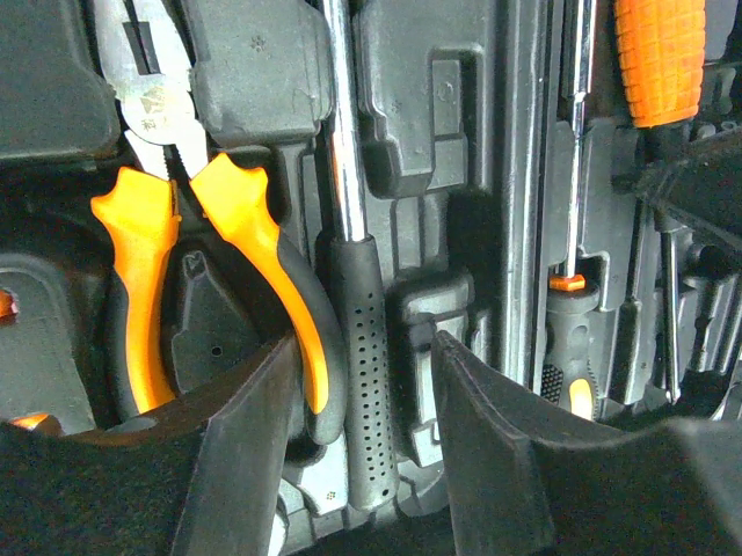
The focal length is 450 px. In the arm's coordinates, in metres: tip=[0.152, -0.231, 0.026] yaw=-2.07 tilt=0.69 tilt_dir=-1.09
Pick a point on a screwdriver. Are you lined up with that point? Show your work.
Screwdriver: pixel (356, 290)
Where the gripper would land if lowered vertically: (362, 340)
Gap right in the image ≈ -0.003 m
Gap up in the image ≈ 0.019 m
Image right, in the arm's axes = (cos(yaw), sin(yaw)) = (cos(-2.07), sin(-2.07)) = (-0.479, -0.878)
Image up, in the arm's axes = (-sin(yaw), cos(yaw)) = (0.878, -0.479)
Move = gap right × image right + gap up × image up = -0.003 × (-0.479, -0.878) + 0.019 × (0.878, -0.479) = (0.018, -0.006) m
Goal = tip + move = (0.152, -0.231) + (0.018, -0.006) = (0.170, -0.237) m
Distance to move = √(0.018² + (-0.006)²) = 0.019 m
Lined up (within 0.02 m)? 0.019 < 0.02, so yes
